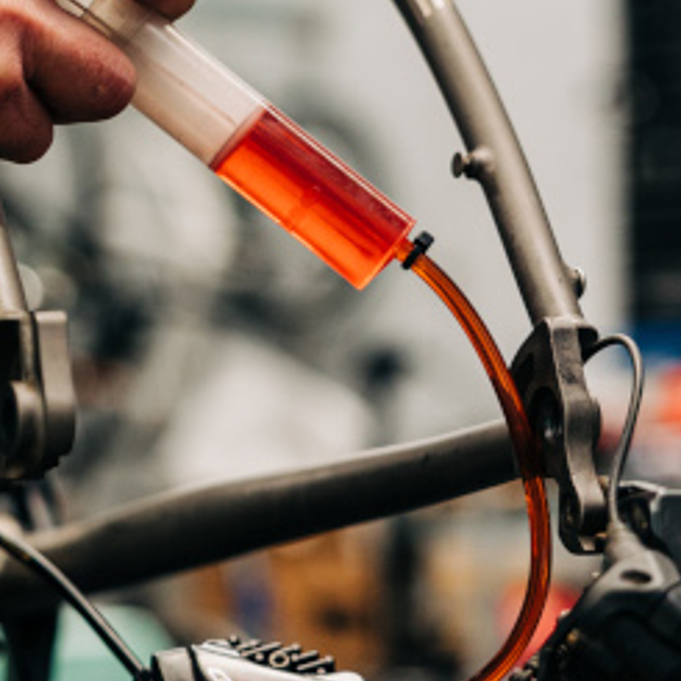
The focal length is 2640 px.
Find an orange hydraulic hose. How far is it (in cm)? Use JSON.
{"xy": [532, 490], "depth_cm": 70.3}
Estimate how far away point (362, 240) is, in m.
0.744
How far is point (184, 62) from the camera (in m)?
0.755
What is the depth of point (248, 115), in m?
0.747
